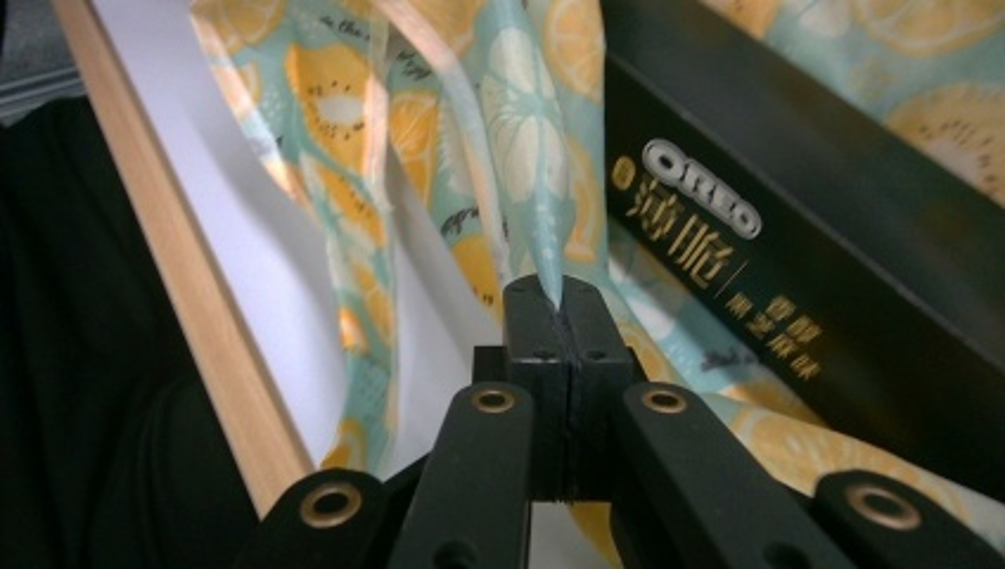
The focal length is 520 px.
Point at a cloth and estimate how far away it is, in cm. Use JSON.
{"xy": [124, 496], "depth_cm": 20.1}
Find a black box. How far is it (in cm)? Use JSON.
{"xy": [828, 240], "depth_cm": 12.3}
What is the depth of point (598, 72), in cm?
13.9
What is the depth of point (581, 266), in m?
0.121
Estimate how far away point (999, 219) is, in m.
0.128
